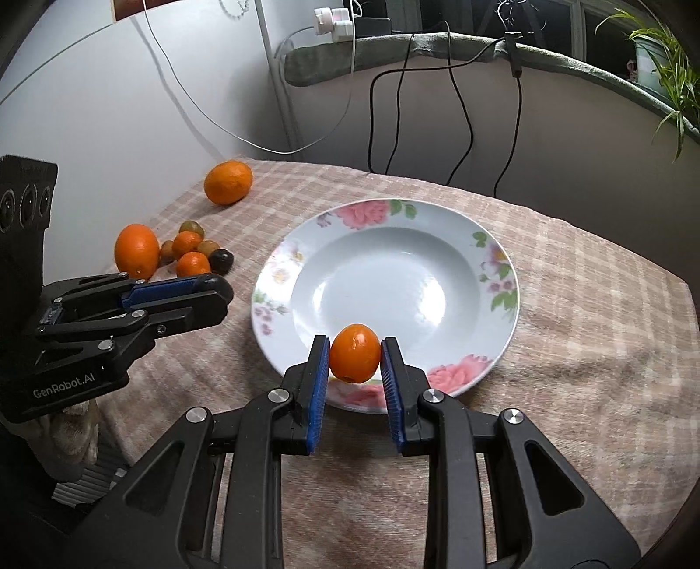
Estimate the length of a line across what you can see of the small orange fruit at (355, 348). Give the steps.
True size ≈ 2.7 cm
Edges: (355, 324), (355, 383)
Size in the image = 383 - 324 = 59 px
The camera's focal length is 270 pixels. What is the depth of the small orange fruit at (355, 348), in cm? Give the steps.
Depth = focal length · true size / size in the image = 270 · 2.7 / 59 = 12.4 cm
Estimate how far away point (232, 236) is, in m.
0.289
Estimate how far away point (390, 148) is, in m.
0.450
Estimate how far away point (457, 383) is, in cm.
11.9
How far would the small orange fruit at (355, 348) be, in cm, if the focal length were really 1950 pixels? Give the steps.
Depth = focal length · true size / size in the image = 1950 · 2.7 / 59 = 89.2 cm
